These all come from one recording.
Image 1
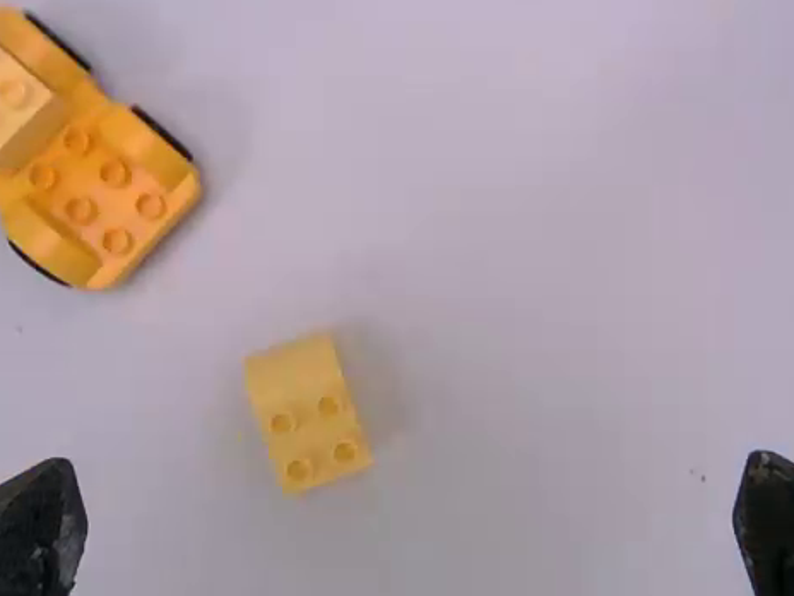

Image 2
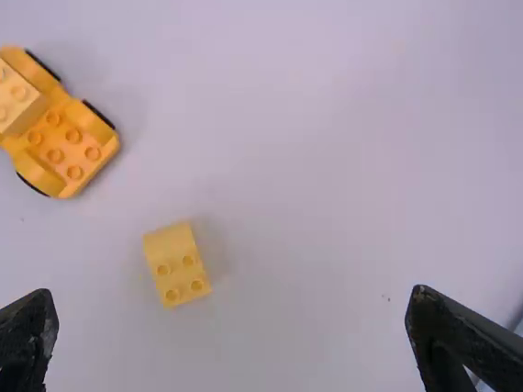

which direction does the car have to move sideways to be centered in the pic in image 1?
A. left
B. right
B. right
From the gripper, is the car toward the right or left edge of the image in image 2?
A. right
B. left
B. left
